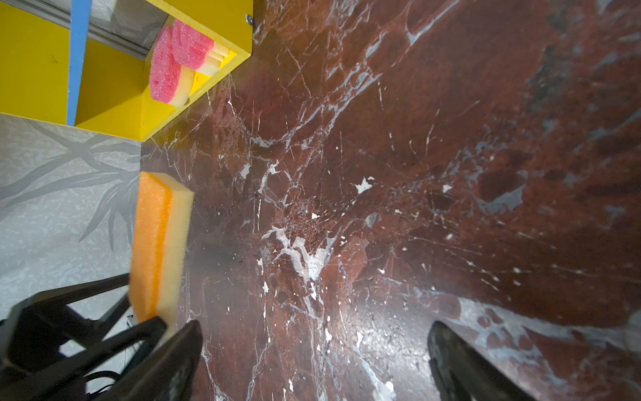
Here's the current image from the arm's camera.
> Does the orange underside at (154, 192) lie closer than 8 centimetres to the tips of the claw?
No.
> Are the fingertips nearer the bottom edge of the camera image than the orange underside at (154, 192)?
Yes.
